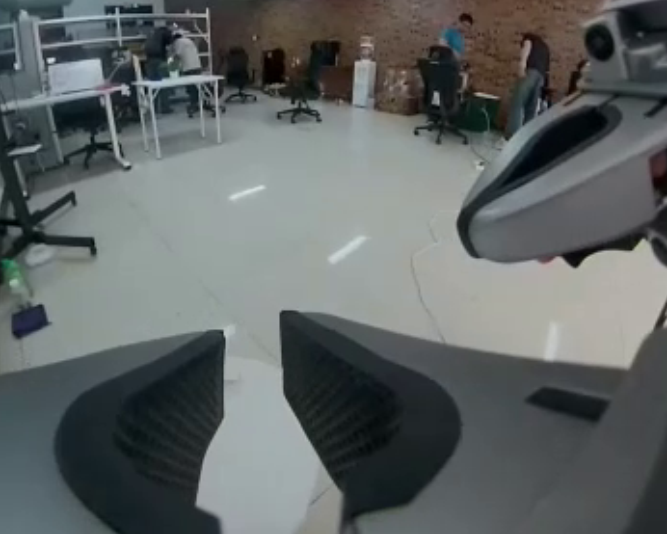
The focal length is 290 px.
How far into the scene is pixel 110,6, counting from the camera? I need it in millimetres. about 2970 millimetres
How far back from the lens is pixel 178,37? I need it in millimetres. about 3407 millimetres
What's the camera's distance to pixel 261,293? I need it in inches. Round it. about 49 inches
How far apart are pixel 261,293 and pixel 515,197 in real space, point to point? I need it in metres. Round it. about 1.21 metres
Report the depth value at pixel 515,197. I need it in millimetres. about 116 millimetres
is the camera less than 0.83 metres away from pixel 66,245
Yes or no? no
